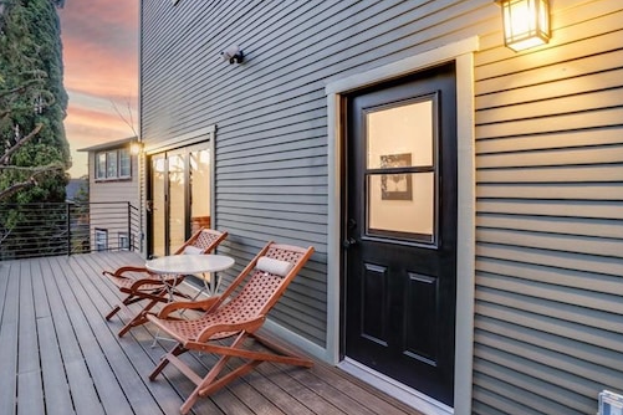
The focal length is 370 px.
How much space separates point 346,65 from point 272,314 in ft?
7.98

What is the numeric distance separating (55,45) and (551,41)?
14.1 metres

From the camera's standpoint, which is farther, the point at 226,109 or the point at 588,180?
the point at 226,109

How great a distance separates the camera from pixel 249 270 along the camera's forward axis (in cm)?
323

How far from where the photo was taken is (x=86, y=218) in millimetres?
12865

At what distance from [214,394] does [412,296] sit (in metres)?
1.46

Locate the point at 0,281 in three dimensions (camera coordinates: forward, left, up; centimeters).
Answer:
(515, 458, -109)

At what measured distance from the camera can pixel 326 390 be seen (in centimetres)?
260

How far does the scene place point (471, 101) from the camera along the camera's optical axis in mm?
2127

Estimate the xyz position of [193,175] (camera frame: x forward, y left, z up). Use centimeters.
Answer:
(534, 175, 47)

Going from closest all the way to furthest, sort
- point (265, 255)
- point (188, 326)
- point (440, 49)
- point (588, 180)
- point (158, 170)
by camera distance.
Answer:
point (588, 180), point (440, 49), point (188, 326), point (265, 255), point (158, 170)

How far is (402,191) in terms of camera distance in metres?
2.64

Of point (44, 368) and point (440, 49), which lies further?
point (44, 368)

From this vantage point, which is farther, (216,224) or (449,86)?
(216,224)

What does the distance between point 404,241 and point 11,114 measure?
421 inches

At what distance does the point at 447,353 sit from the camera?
7.69ft

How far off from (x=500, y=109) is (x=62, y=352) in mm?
3654

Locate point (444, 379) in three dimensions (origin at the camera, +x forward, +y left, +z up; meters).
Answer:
(2.37, -0.79, -1.03)

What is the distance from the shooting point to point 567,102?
5.97 ft

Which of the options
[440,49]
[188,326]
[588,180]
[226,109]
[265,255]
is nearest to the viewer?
[588,180]

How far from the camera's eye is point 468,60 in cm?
213

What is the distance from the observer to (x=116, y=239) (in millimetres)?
11750

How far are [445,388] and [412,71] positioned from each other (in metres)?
1.96
